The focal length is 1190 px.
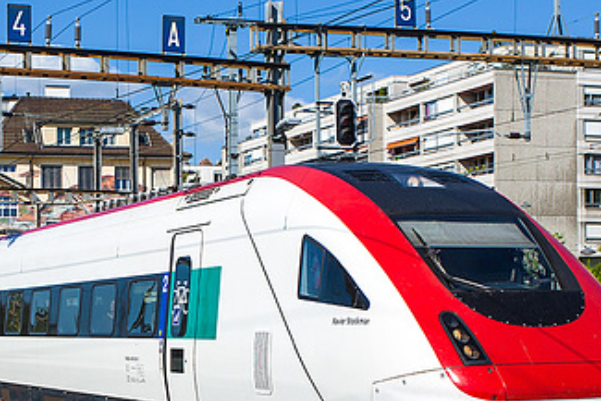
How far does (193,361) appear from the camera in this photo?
1213 cm

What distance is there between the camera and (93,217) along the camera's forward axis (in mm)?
16506

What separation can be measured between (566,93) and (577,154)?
3.87m

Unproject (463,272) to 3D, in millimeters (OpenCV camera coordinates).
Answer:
(1328, 590, 9754)

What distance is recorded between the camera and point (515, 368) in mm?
8911

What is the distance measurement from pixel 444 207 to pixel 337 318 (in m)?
1.49

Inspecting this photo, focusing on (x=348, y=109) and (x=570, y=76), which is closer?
(x=348, y=109)

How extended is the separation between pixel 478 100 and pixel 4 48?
55.6 meters

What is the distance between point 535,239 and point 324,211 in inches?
74.1

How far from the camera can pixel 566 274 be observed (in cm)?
1022

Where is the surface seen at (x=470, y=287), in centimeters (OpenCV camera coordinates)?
(136, 70, 955)

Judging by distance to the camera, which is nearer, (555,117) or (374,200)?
(374,200)

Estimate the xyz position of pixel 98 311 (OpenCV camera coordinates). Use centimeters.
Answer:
(-255, 140, 1496)

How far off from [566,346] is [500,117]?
62.5 m

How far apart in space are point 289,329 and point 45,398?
25.3 ft

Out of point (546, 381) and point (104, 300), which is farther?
point (104, 300)

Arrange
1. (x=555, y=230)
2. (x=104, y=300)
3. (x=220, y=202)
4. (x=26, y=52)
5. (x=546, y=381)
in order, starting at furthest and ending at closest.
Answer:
(x=555, y=230)
(x=26, y=52)
(x=104, y=300)
(x=220, y=202)
(x=546, y=381)

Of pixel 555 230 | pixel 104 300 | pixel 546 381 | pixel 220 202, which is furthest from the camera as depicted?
pixel 555 230

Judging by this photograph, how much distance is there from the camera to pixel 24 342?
705 inches

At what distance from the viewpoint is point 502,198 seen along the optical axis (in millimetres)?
11202

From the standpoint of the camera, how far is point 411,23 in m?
24.3

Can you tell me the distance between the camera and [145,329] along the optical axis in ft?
44.2

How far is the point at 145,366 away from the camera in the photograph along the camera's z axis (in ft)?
43.9
